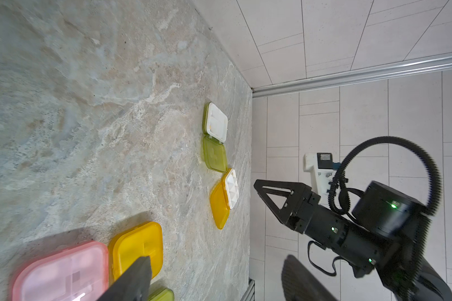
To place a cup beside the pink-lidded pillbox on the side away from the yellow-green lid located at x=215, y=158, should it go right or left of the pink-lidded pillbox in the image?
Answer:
left
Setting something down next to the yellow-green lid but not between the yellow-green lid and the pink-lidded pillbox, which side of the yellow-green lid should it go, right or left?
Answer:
right
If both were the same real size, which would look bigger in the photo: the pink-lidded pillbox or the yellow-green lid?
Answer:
the pink-lidded pillbox
